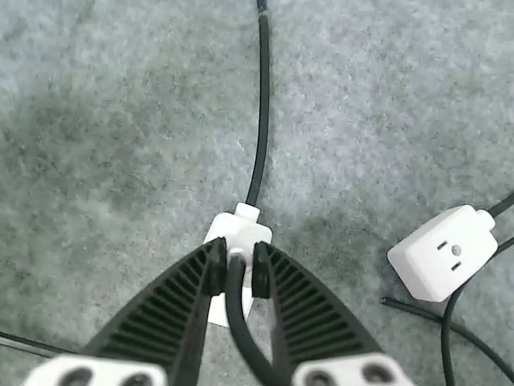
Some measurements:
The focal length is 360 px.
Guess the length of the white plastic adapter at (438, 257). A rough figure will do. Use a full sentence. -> Judging from the image, the white plastic adapter at (438, 257) is about 2 inches long.
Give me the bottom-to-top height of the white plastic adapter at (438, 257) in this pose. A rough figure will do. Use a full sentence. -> As it sits, the white plastic adapter at (438, 257) is 1 inch tall.
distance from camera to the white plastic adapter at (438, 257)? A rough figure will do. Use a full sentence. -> The depth of the white plastic adapter at (438, 257) is 7 inches.
